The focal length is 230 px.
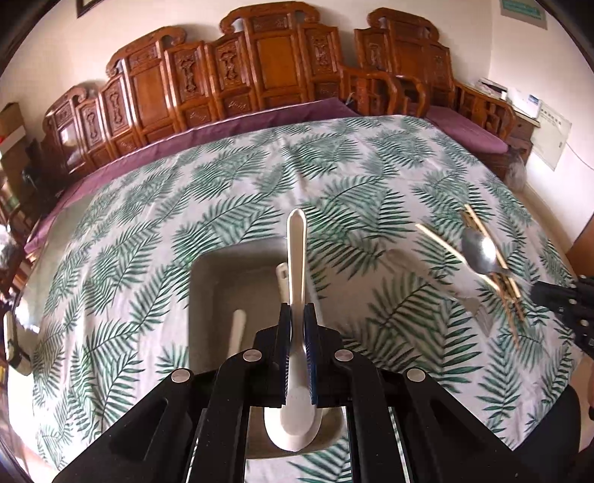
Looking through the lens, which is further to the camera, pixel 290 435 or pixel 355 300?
pixel 355 300

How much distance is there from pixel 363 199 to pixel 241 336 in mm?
271

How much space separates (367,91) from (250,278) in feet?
3.089

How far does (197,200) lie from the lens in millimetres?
403

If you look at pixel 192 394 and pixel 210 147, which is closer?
pixel 192 394

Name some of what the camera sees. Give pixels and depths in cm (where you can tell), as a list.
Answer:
- white spoon (297, 268)
- grey rectangular box (207, 298): 24.8 cm

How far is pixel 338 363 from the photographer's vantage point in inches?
3.00

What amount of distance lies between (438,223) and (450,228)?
0.022 meters

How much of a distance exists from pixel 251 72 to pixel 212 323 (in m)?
1.212

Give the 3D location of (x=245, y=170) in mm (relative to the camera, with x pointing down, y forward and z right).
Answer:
(-145, 449, -105)

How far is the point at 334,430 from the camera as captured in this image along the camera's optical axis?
0.157m

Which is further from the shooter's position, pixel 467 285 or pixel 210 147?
pixel 210 147

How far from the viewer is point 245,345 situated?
221 mm

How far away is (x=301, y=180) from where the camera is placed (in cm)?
40.5

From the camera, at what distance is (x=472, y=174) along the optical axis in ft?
1.329

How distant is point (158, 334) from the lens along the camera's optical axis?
0.772ft

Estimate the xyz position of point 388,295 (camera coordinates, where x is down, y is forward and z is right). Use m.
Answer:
(0.061, 0.249, 0.106)

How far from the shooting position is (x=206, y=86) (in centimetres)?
94.9
